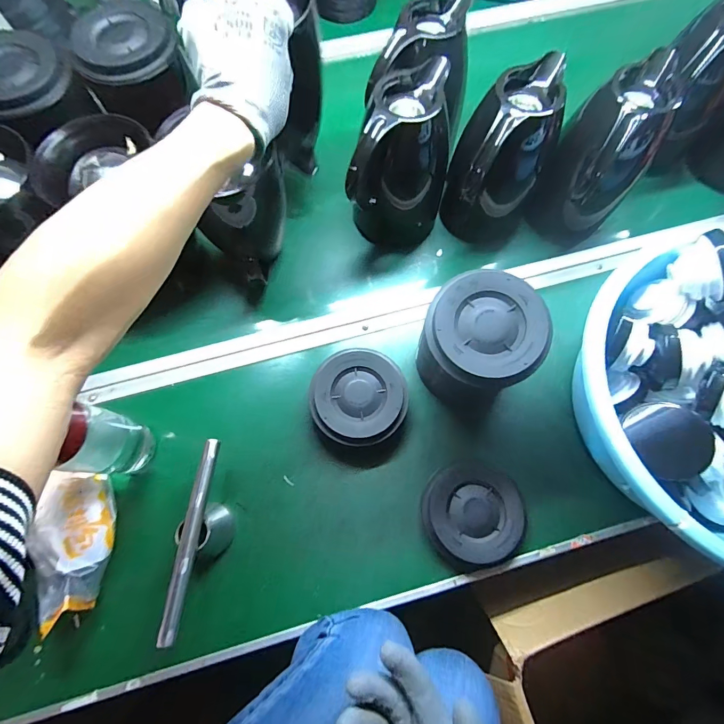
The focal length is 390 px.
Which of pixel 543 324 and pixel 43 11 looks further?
pixel 43 11

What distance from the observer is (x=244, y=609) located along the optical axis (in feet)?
1.483

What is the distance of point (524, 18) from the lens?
2.422ft

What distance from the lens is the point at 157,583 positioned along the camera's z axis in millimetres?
453

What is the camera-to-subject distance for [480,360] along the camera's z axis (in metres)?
0.376

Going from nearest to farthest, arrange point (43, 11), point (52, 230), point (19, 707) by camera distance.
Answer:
point (52, 230) < point (19, 707) < point (43, 11)

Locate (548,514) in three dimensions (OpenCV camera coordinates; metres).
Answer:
(0.234, 0.191, 0.483)

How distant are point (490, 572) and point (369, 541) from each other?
147mm

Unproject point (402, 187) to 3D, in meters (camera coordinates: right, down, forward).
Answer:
(0.053, -0.229, 0.506)

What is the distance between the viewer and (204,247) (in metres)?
0.486

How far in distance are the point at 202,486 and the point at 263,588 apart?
5.76 inches

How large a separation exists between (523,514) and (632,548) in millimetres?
355

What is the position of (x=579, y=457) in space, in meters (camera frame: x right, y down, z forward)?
(0.277, 0.122, 0.492)

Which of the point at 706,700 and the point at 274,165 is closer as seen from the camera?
the point at 274,165

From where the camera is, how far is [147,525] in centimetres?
47.0

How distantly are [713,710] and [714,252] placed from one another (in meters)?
0.791

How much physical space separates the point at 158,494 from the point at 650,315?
636mm

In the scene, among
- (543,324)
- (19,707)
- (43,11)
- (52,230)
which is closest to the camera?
(52,230)

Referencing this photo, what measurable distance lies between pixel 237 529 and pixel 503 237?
0.557 meters

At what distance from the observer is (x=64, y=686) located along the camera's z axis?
41.6 cm

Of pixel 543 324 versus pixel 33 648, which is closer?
pixel 543 324

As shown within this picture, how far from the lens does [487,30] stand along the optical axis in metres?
0.729

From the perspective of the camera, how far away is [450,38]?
0.472 m
